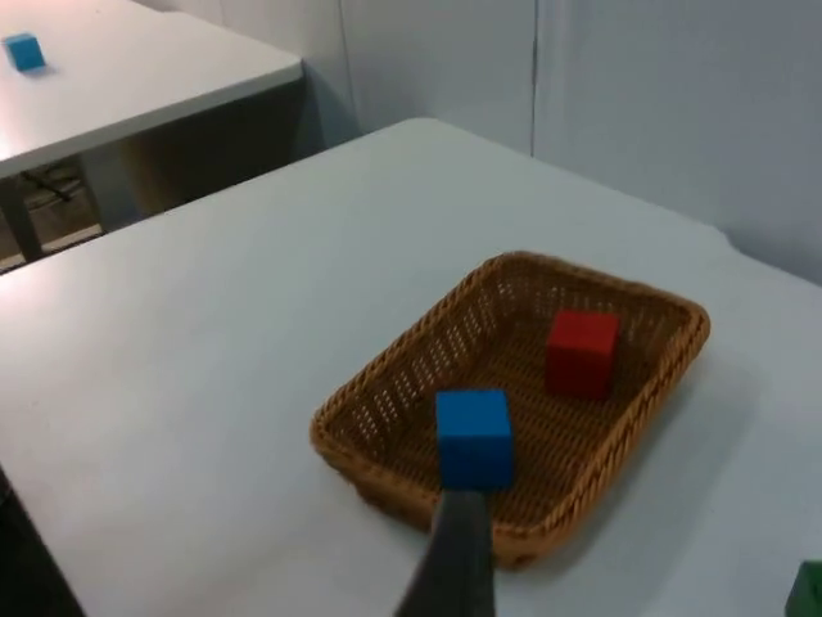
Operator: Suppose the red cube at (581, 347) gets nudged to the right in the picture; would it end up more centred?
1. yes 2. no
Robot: 2
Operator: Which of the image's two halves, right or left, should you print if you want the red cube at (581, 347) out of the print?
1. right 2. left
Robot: 2
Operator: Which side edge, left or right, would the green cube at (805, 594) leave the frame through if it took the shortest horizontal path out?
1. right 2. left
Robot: 1
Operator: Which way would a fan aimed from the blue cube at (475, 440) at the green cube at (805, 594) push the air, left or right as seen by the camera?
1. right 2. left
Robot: 1
